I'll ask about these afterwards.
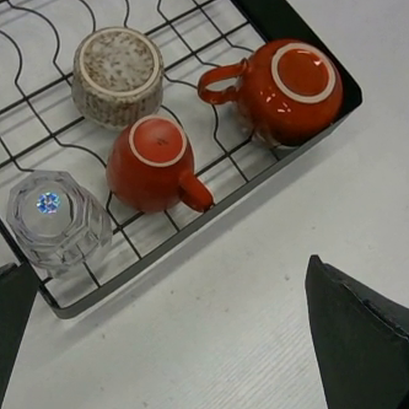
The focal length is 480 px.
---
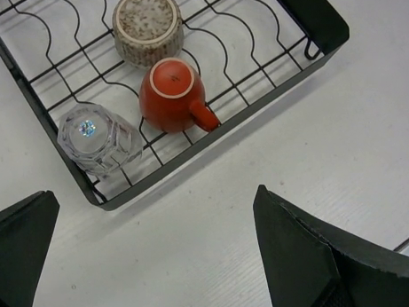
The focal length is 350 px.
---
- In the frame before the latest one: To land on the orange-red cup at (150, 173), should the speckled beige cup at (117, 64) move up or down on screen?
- down
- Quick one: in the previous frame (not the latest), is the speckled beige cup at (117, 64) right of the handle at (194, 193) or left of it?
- left
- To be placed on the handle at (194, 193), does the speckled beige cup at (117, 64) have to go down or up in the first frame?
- down
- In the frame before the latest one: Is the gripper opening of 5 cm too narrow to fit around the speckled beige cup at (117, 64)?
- yes
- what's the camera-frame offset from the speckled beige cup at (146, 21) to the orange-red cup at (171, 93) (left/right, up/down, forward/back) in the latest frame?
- 2.4 cm right / 7.5 cm down / 3.5 cm back
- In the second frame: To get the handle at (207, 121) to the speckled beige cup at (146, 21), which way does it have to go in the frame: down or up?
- up
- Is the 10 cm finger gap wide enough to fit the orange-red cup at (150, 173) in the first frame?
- yes
